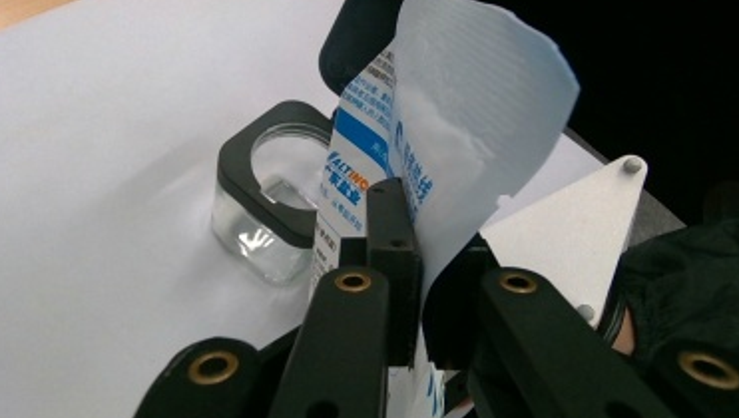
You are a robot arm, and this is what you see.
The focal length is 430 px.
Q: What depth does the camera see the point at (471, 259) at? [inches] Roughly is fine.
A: 3 in
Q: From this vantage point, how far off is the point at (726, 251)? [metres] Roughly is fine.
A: 0.26 m
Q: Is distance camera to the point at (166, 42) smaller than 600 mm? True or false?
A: true
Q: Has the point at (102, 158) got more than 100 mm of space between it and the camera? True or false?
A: true
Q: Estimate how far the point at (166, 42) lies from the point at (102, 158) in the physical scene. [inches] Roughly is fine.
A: 5 in
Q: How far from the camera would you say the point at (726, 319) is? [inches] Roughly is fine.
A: 10 in
